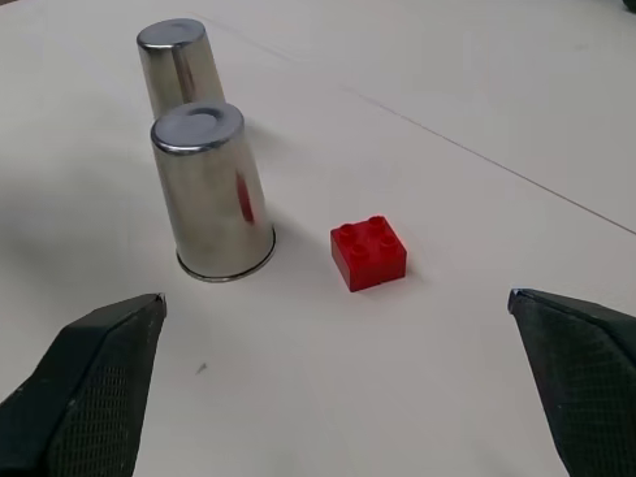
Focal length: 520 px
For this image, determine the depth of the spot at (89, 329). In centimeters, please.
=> Its depth is about 7.3 centimeters.
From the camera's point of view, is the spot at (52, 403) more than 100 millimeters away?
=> no
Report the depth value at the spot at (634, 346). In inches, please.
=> It's 2.8 inches away.
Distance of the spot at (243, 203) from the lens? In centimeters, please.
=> Looks like 25.9 centimeters.
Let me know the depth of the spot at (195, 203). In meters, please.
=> Looks like 0.251 meters.
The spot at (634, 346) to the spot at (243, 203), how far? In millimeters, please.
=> Straight line: 206 millimeters.
